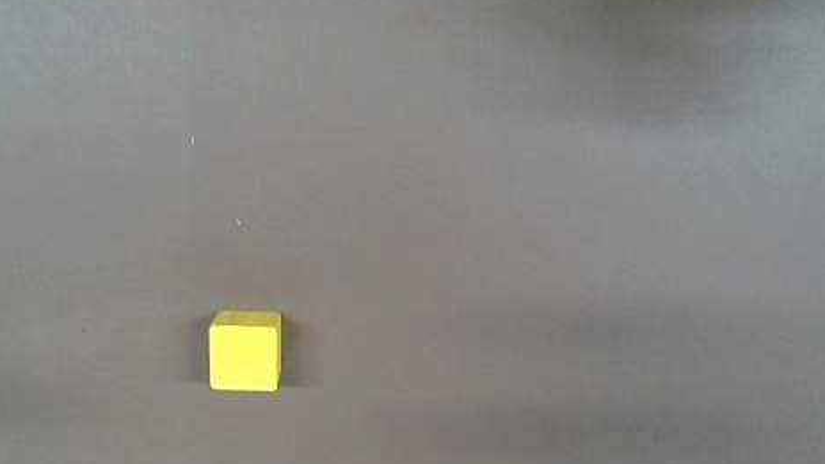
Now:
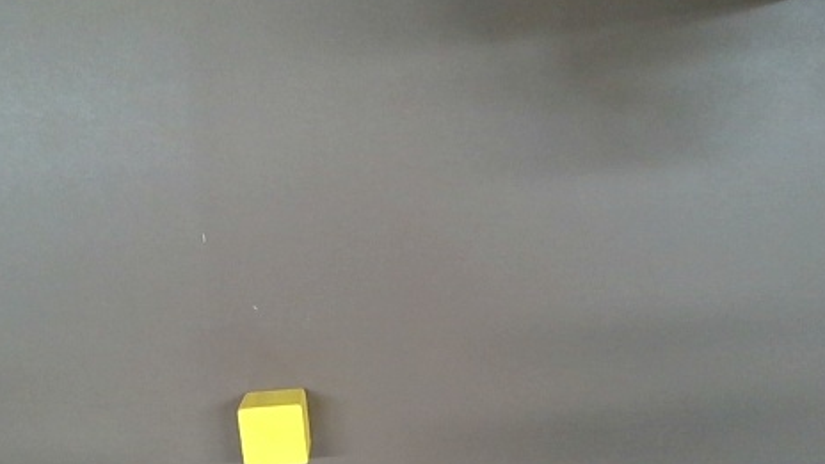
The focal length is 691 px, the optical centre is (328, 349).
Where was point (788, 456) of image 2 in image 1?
[752, 435]
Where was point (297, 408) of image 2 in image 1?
[272, 331]
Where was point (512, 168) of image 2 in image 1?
[525, 106]
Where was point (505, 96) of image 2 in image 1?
[528, 28]
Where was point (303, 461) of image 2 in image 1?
[271, 387]
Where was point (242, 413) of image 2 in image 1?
[214, 330]
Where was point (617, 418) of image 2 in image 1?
[593, 379]
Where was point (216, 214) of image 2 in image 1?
[207, 115]
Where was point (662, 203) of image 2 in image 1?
[671, 163]
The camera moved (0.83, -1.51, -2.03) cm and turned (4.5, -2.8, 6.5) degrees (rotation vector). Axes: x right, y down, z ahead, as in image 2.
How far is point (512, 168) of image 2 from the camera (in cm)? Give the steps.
Match in image 1: (525, 106)
Lens distortion: small
With the camera's turn undone = (525, 106) rotated by (-4.5, 2.8, -6.5) degrees = (531, 140)
Parallax in y = 140 - 168 = -28 px
Pixels from centre = 140 - 349 = -209 px
Depth = (focal length * move down - pixels from centre * move ahead) / parallax = (691 * (-1.51) - (-209) * (-2.03)) / (-28) = (-1043.41 - 424.27) / (-28) = -1467.68 / (-28) = 52.4 cm
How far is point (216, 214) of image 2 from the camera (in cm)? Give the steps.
Match in image 1: (207, 115)
Lens distortion: small
With the camera's turn undone = (207, 115) rotated by (-4.5, 2.8, -6.5) degrees = (222, 188)
Parallax in y = 188 - 214 = -26 px
Pixels from centre = 188 - 349 = -161 px
Depth = (focal length * move down - pixels from centre * move ahead) / parallax = (691 * (-1.51) - (-161) * (-2.03)) / (-26) = (-1043.41 - 326.83) / (-26) = -1370.24 / (-26) = 52.7 cm
